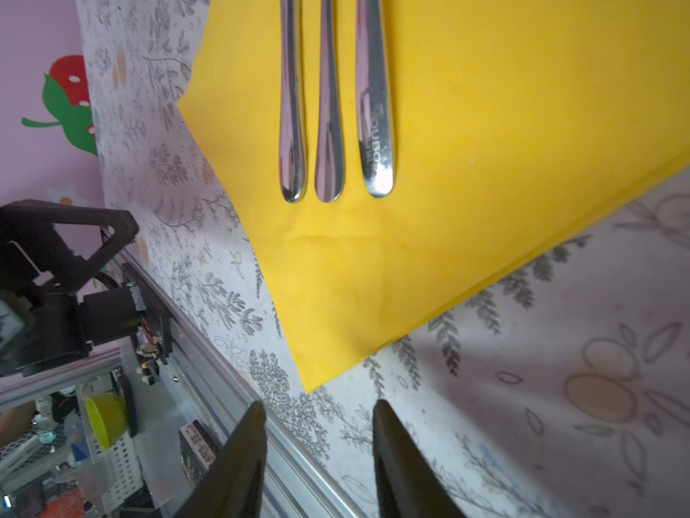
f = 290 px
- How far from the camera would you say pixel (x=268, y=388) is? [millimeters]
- 193 mm from the camera.
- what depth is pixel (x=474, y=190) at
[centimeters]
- Around 8.6 cm.
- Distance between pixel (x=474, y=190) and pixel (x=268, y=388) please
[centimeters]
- I'd say 17.1 cm.
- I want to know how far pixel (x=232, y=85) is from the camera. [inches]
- Roughly 6.2 in from the viewpoint.
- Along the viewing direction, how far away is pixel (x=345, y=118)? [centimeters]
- 11.2 cm from the camera.
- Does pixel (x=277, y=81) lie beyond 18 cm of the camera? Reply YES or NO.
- NO
